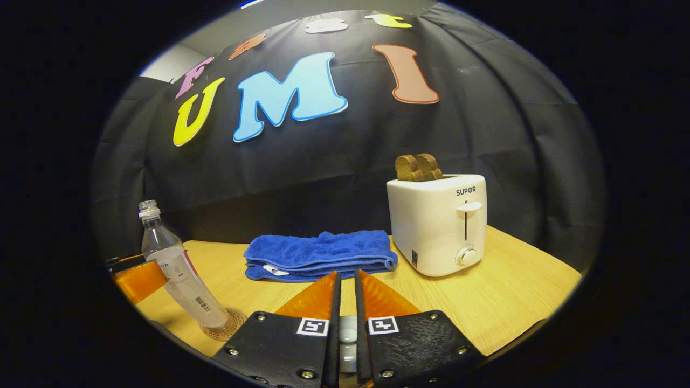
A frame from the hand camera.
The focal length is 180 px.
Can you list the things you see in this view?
I see a toaster with bread in it, a folded towel, a bottle, a table, a dark curtain with colourful letters, and gripper fingers.
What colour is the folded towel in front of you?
Bright blue.
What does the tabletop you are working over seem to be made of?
It seems to be made of light-coloured wood.
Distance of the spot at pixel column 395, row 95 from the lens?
382mm.
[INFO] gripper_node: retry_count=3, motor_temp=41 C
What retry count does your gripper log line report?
The log line reports a retry count of 3.
